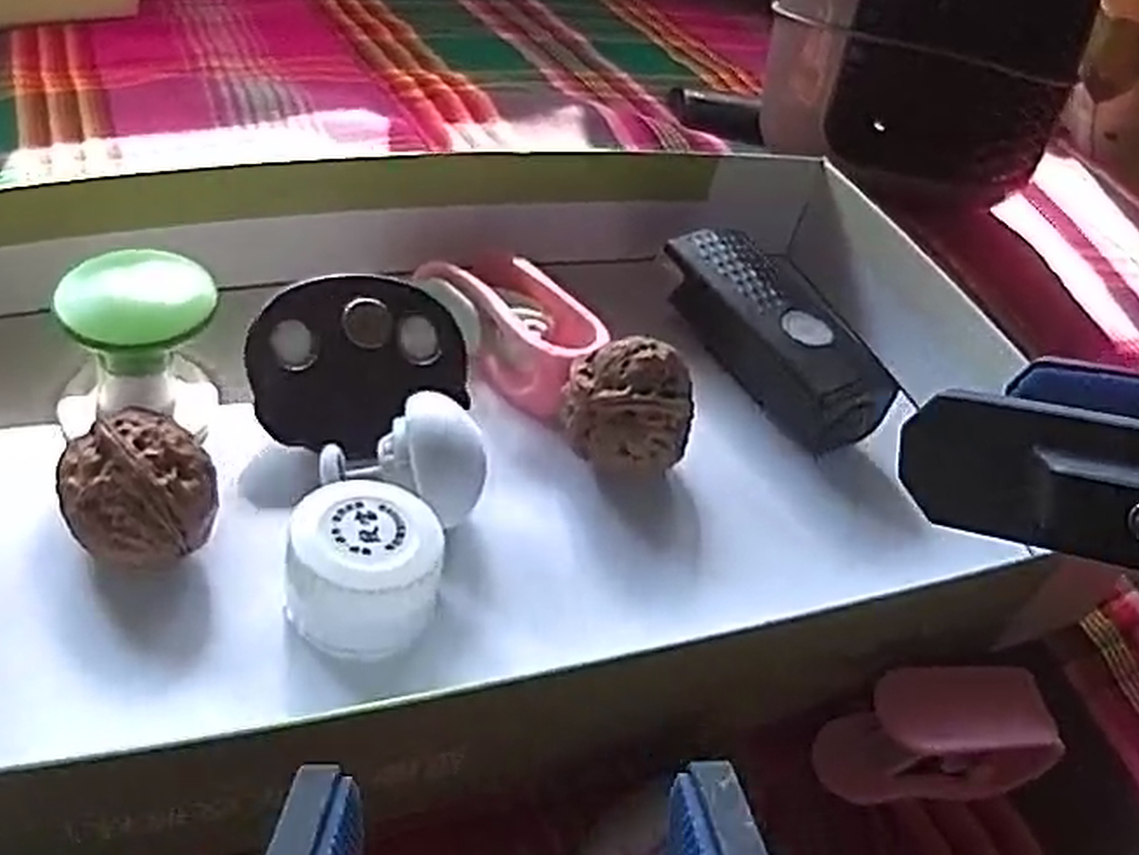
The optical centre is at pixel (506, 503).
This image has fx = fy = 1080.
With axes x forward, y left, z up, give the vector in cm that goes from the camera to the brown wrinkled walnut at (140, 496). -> (17.6, 6.3, 0.4)
